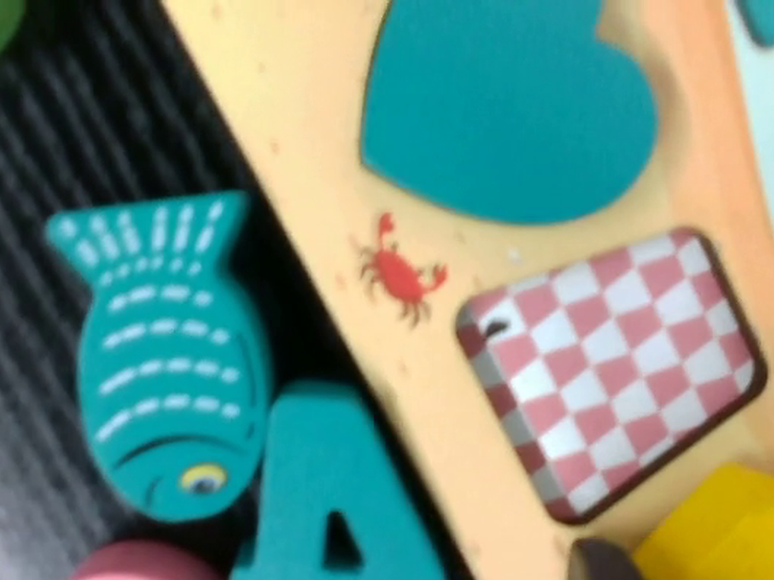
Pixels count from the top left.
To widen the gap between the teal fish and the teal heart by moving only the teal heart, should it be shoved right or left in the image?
right

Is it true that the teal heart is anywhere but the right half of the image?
no

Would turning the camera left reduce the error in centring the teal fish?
yes

